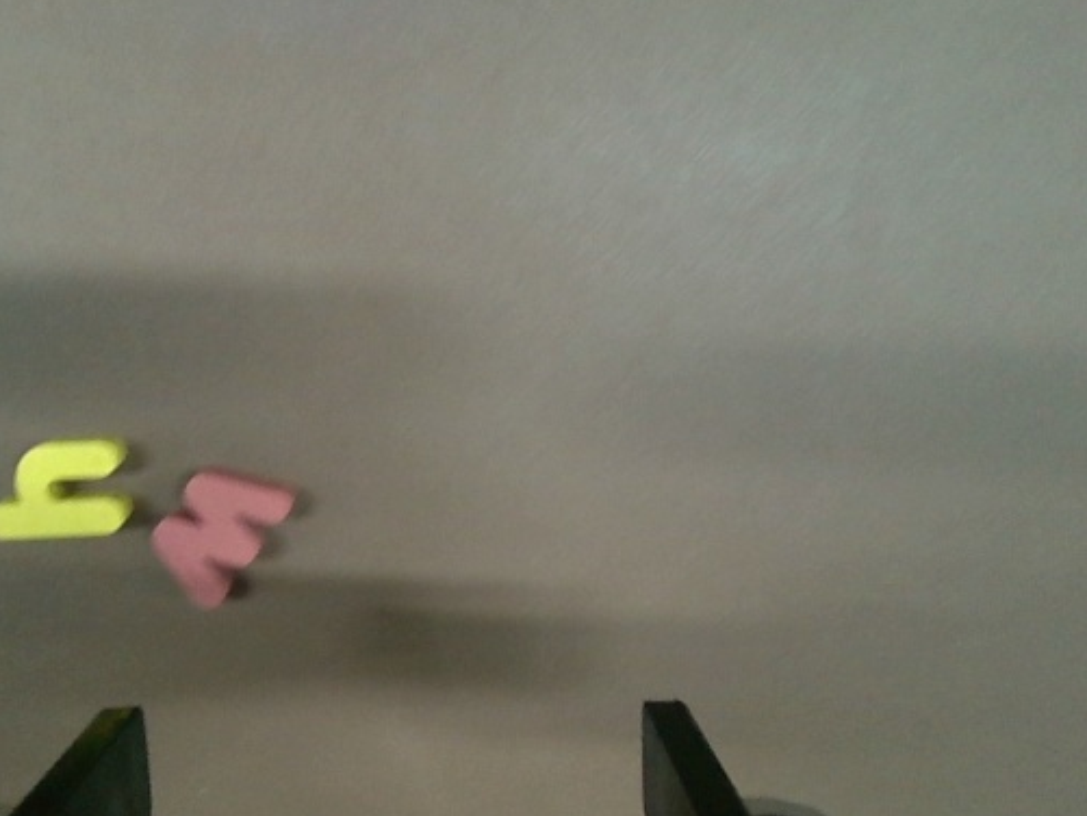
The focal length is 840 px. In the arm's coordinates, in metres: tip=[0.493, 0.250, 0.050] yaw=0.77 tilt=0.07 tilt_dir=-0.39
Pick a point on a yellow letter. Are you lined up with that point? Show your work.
Yellow letter: at (59, 495)
Where the gripper would land: (401, 599)
Offset right in the image ≈ -0.083 m
Offset up in the image ≈ 0.032 m
Image right, in the arm's axes = (cos(yaw), sin(yaw)) = (cos(0.77), sin(0.77)) = (0.718, 0.696)
Image up, in the arm's axes = (-sin(yaw), cos(yaw)) = (-0.696, 0.718)
Move = offset right × image right + offset up × image up = -0.083 × (0.718, 0.696) + 0.032 × (-0.696, 0.718) = (-0.082, -0.035) m
New position = tip + move = (0.493, 0.250) + (-0.082, -0.035) = (0.411, 0.215) m
Length of the move = √((-0.082)² + (-0.035)²) = 0.089 m
Lined up (within 0.02 m)? 0.089 ≥ 0.02, so no
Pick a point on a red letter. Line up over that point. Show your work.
Red letter: at (220, 532)
Where the gripper would land: (401, 599)
Offset right in the image ≈ -0.044 m
Offset up in the image ≈ 0.022 m
Image right, in the arm's axes = (cos(yaw), sin(yaw)) = (cos(0.77), sin(0.77)) = (0.718, 0.696)
Image up, in the arm's axes = (-sin(yaw), cos(yaw)) = (-0.696, 0.718)
Move = offset right × image right + offset up × image up = -0.044 × (0.718, 0.696) + 0.022 × (-0.696, 0.718) = (-0.047, -0.015) m
New position = tip + move = (0.493, 0.250) + (-0.047, -0.015) = (0.446, 0.235) m
Length of the move = √((-0.047)² + (-0.015)²) = 0.049 m
Lined up to begin with (within 0.02 m)? 0.049 ≥ 0.02, so no
